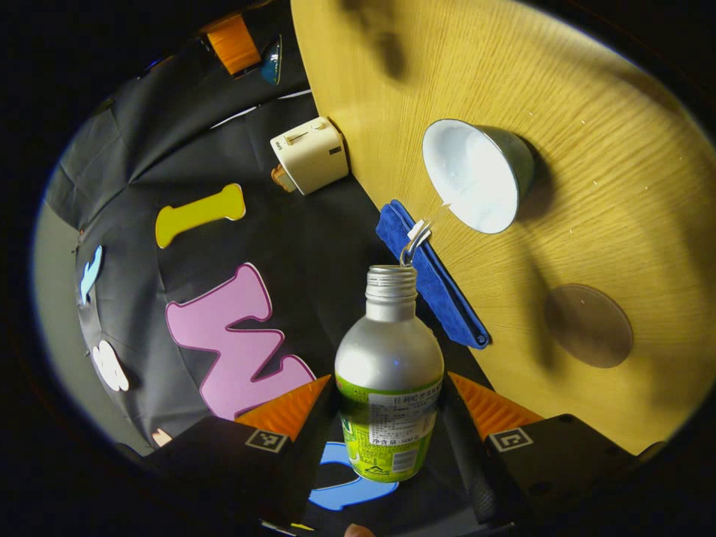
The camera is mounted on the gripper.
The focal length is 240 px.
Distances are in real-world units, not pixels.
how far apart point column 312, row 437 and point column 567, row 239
0.226 m
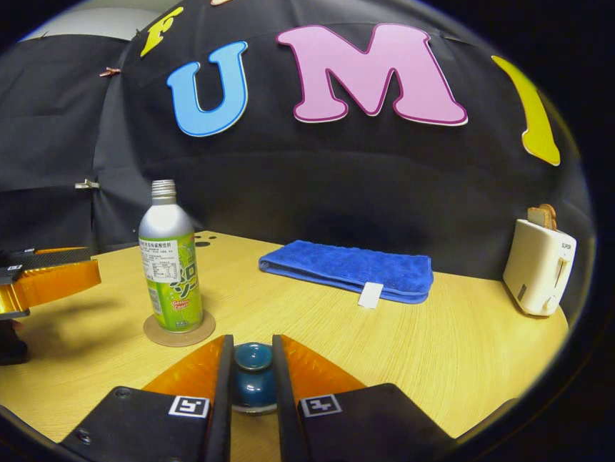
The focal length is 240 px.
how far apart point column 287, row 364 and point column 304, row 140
0.495 m
